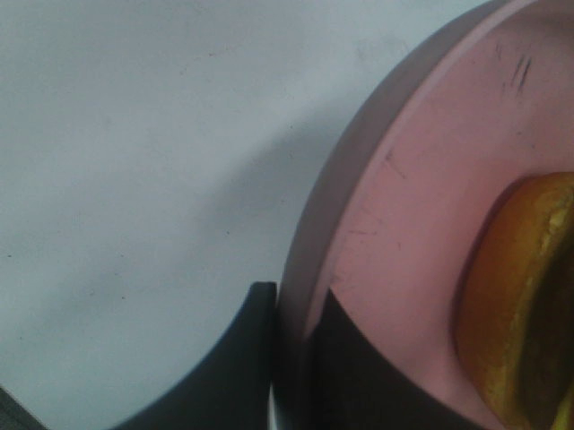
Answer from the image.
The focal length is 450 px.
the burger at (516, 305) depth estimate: 157 mm.
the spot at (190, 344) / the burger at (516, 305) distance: 188 mm.
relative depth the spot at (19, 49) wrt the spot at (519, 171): 38 mm.
